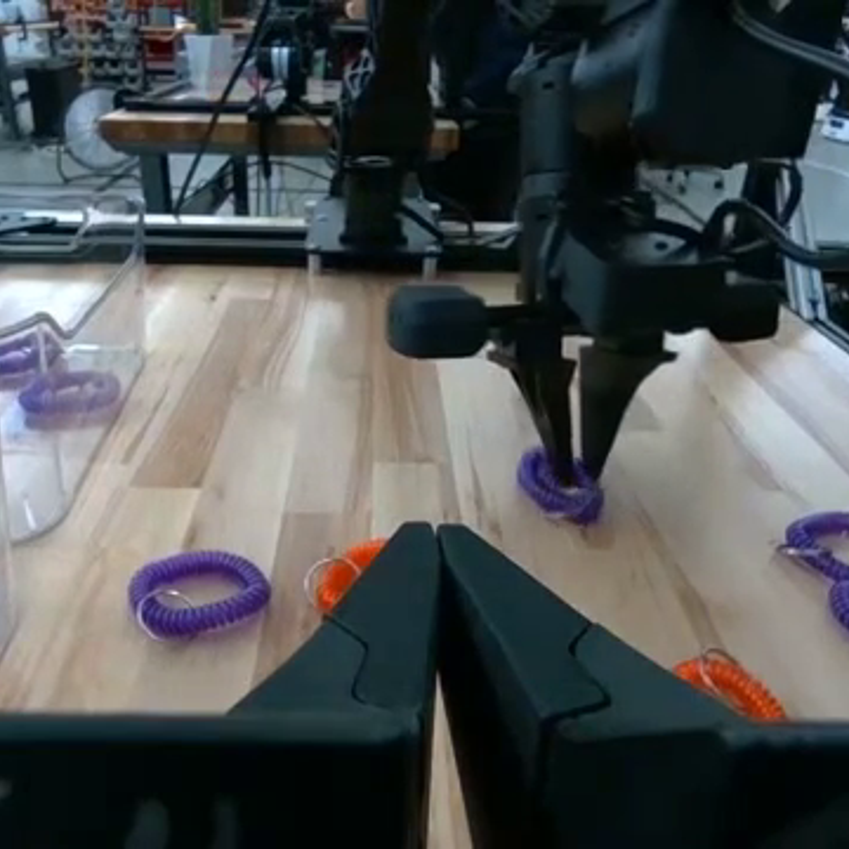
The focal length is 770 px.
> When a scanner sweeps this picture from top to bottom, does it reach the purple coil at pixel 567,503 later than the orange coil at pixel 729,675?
No
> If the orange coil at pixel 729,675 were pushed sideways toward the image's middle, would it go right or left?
Left
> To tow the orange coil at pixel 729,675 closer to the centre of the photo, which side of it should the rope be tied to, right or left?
Left
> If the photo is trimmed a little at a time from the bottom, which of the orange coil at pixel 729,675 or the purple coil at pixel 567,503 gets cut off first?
The orange coil
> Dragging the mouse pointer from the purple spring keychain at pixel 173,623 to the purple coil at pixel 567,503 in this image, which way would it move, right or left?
Right
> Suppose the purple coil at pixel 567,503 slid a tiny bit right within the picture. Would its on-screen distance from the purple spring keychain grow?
Yes
